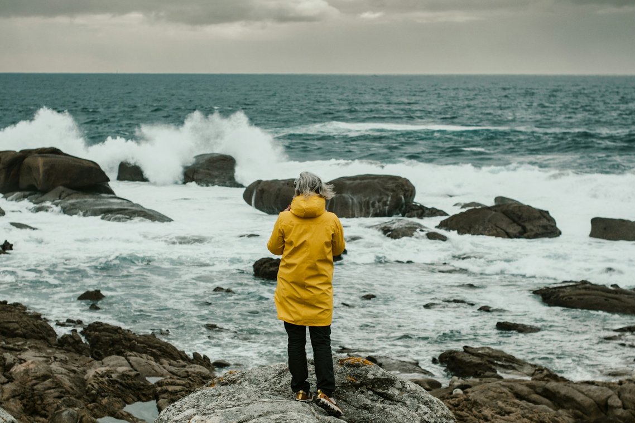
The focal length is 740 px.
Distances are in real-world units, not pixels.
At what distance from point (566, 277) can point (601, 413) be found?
31.7 feet

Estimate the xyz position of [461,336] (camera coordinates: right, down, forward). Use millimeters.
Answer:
(3063, 2668, 15680)

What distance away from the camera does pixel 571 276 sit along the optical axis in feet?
67.2

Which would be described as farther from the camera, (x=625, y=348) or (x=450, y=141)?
(x=450, y=141)

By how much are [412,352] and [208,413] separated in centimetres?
975

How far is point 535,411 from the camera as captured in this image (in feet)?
36.0

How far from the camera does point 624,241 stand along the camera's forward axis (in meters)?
24.4

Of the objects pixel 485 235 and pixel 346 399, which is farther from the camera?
pixel 485 235

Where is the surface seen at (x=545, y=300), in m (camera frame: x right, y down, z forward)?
(5.61, 2.19, 18.25)

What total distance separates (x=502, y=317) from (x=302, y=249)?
11994 millimetres

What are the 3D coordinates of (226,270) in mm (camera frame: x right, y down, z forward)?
(-2587, 1668, 21029)

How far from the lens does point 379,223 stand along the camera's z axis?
2706 cm

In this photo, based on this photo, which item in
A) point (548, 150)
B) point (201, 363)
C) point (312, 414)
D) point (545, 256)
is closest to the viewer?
point (312, 414)

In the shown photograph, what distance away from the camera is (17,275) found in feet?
63.5

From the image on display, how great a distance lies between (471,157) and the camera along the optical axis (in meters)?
46.8

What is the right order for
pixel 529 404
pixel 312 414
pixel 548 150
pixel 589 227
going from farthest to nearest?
1. pixel 548 150
2. pixel 589 227
3. pixel 529 404
4. pixel 312 414

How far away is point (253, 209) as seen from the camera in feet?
101

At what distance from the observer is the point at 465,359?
45.1 feet

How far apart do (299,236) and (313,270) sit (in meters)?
0.30

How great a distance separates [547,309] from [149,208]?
1796 centimetres

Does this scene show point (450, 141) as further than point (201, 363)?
Yes

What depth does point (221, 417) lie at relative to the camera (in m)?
5.25

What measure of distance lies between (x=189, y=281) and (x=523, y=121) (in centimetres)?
5891
